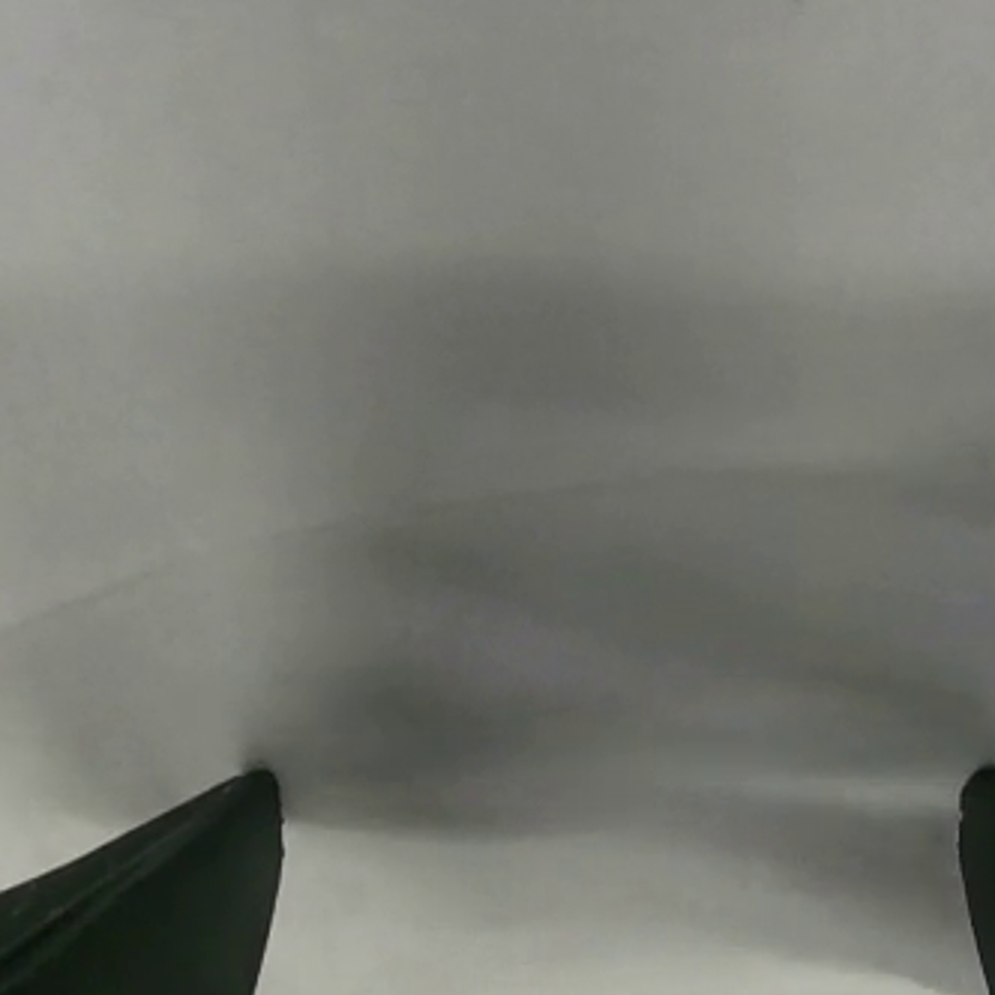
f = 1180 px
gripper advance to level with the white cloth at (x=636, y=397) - 1.0 cm
